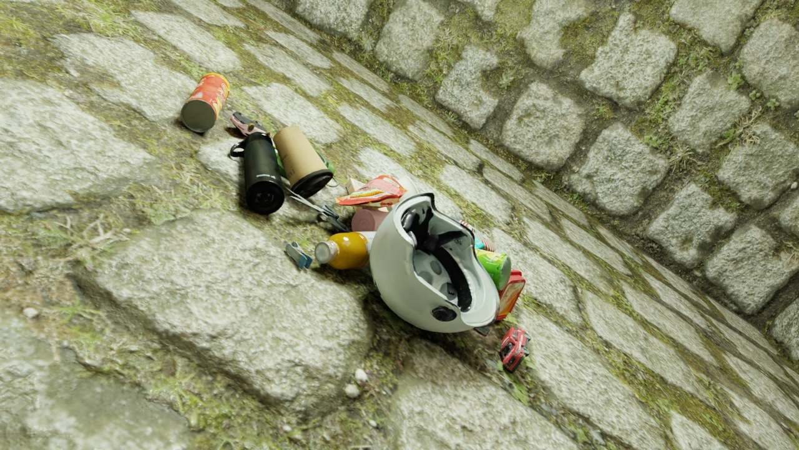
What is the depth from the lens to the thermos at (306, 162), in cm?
116.8
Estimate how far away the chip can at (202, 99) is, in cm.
123.7
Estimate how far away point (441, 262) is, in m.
0.929
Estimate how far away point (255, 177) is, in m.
1.071
